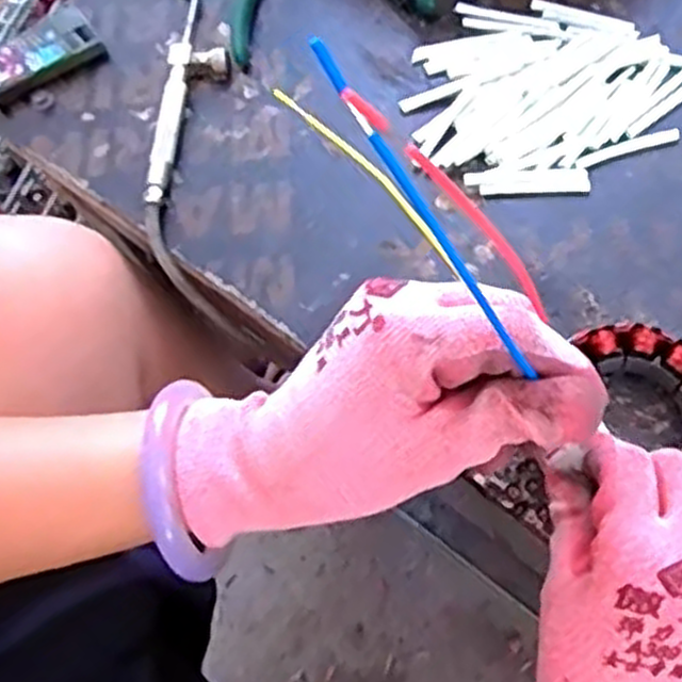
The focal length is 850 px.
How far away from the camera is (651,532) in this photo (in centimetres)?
27.4

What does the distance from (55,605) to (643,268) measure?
31.8 centimetres

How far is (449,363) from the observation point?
10.33 inches

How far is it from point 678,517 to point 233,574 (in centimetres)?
72.9

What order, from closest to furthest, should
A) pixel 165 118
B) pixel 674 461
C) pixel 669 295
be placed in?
pixel 674 461 < pixel 669 295 < pixel 165 118

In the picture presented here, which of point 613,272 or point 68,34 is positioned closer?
point 613,272

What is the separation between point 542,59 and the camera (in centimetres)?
46.3

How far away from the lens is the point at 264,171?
472mm

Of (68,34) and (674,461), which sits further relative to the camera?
(68,34)

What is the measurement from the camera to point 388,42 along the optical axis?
1.626 ft

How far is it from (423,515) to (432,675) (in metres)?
0.19

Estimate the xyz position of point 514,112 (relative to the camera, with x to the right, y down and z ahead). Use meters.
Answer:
(0.097, -0.127, 0.452)

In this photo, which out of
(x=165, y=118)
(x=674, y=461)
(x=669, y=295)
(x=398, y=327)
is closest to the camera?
(x=398, y=327)

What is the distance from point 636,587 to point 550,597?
4.3 centimetres

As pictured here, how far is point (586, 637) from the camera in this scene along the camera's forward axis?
0.28 meters

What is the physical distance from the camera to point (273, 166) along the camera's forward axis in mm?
472

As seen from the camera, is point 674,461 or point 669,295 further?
point 669,295

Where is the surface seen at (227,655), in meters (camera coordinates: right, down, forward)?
(-0.107, 0.323, 0.944)

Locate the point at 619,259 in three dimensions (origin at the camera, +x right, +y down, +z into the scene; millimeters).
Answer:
(146, -43, 421)

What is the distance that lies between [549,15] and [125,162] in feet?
0.84

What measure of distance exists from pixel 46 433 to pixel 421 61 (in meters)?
0.29

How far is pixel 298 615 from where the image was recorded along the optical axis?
94.7 cm

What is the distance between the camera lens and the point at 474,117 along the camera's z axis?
45.7cm
